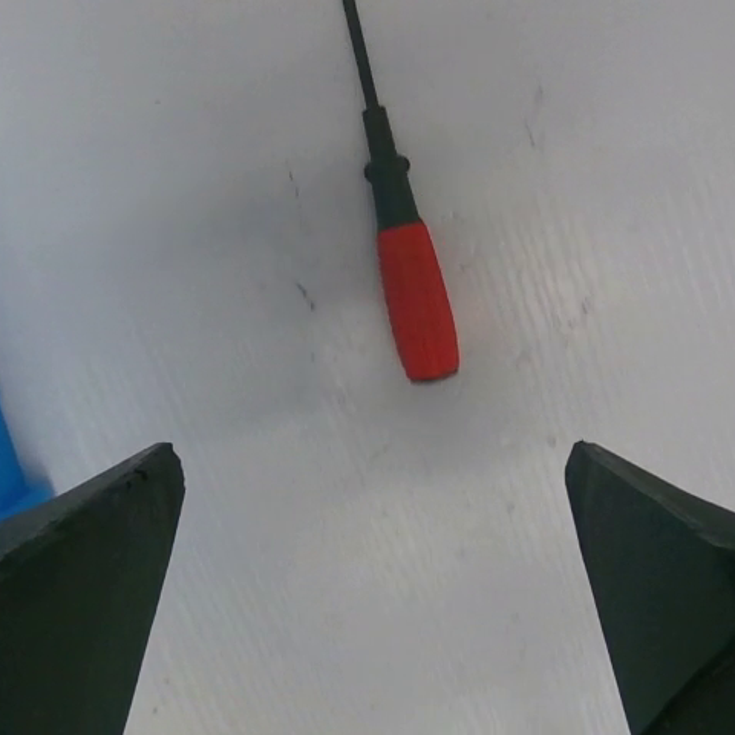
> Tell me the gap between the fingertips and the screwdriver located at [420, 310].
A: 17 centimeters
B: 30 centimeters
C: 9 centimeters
C
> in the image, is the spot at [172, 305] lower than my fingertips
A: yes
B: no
B
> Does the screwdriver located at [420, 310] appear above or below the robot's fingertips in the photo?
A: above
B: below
A
